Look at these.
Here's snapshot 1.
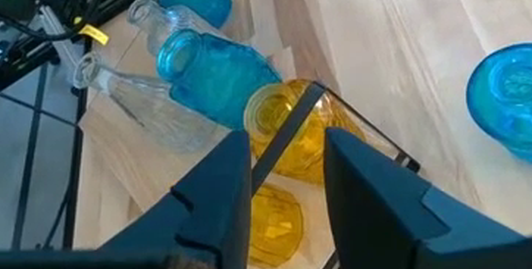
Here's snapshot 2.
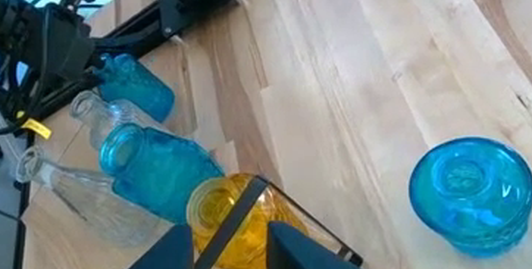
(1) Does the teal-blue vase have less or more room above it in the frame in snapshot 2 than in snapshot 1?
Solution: more
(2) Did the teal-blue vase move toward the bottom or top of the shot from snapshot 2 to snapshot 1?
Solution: top
